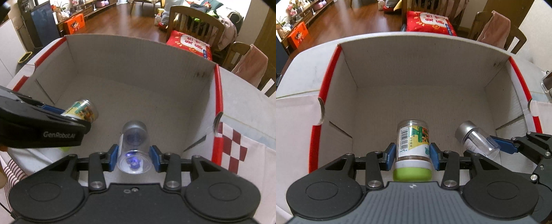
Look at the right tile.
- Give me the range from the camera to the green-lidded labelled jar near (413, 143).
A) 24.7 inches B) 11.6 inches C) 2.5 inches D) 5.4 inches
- D
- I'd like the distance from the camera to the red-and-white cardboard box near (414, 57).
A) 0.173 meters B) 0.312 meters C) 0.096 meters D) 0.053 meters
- A
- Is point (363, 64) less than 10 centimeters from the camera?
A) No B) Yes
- A
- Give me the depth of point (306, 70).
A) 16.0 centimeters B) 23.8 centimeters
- B
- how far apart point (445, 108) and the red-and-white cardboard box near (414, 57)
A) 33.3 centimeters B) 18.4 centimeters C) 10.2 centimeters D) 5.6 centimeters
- C
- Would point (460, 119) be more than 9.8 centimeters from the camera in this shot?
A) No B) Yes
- B
